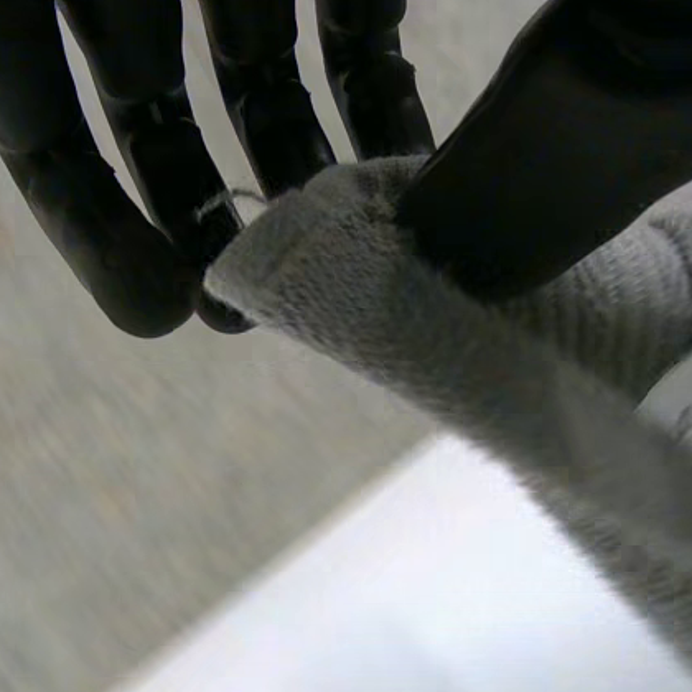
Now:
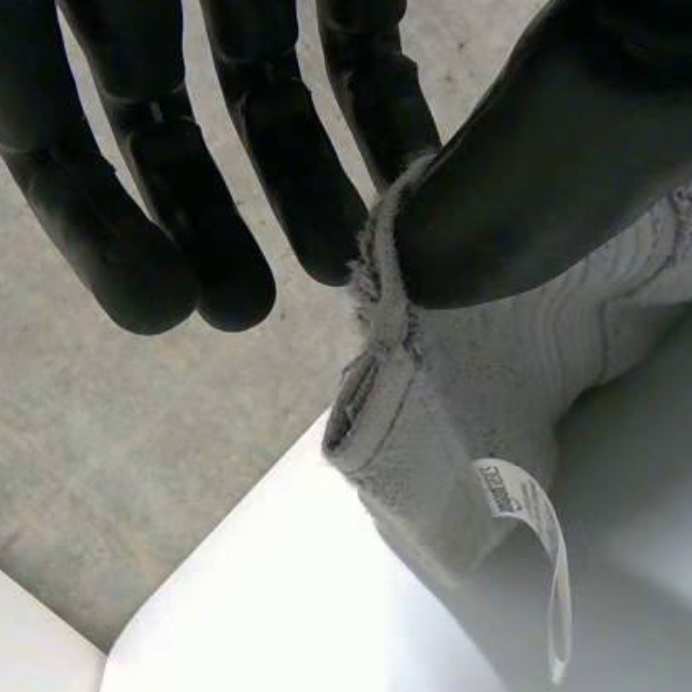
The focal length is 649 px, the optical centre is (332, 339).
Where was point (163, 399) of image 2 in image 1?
[88, 548]
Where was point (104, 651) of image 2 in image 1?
out of view
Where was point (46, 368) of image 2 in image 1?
out of view
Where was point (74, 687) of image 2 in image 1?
out of view
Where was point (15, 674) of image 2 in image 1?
out of view
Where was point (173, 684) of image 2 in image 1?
out of view
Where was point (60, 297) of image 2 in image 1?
out of view
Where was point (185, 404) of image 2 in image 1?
[110, 556]
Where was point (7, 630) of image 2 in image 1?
out of view
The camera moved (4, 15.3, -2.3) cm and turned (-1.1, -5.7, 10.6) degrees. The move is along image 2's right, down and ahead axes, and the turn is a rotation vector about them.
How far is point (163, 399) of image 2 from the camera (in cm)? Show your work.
Same point in image 1: (88, 548)
Lens distortion: small
Corrected for the turn = (88, 548) rotated by (1.1, 5.7, -10.6) degrees = (200, 563)
Disparity in y = 563 - 399 = 164 px
Pixels from centre = 563 - 339 = 224 px
Depth = (focal length * move down - pixels from centre * move ahead) / disparity = (649 * 15.3 - 224 * (-2.3)) / 164 = (9929.7 - (-515.2)) / 164 = 10444.9 / 164 = 63.7 cm
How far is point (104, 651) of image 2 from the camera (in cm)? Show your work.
Same point in image 1: out of view, so can't triangulate
Estimated depth ≈ 61.9 cm
